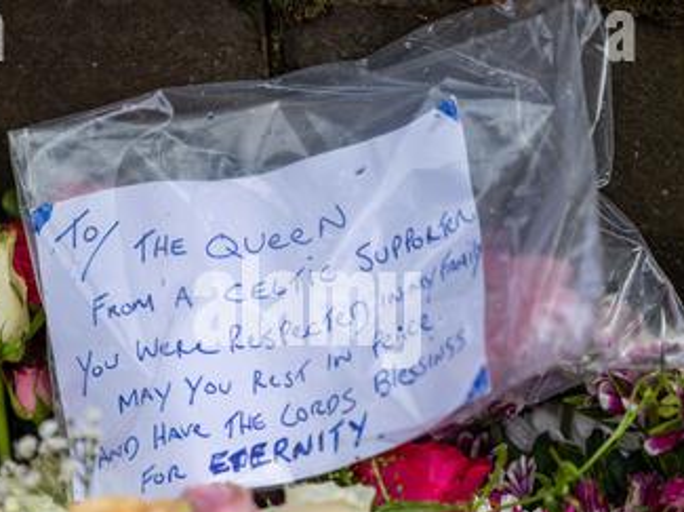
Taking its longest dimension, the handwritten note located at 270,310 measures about 20.5 centimetres.
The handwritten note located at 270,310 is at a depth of 92.4 centimetres.
